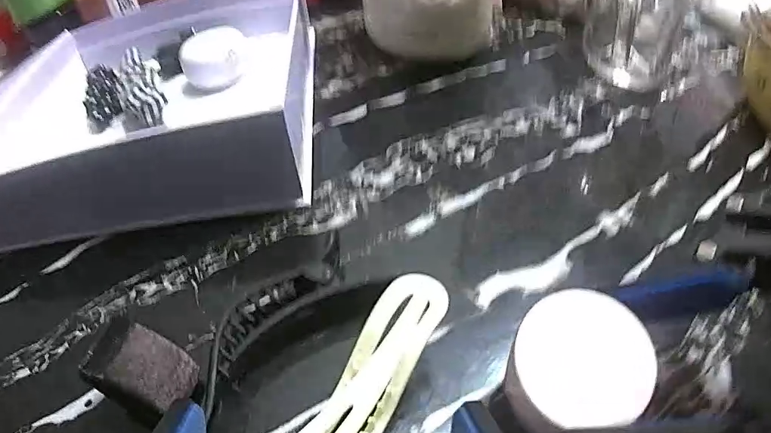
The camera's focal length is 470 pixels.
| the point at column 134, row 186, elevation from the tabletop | 3.0 centimeters |
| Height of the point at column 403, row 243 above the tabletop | 0.0 centimeters |
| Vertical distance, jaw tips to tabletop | 3.9 centimeters |
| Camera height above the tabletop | 16.4 centimeters |
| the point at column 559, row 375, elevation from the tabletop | 4.0 centimeters |
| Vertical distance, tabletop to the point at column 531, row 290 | 0.0 centimeters |
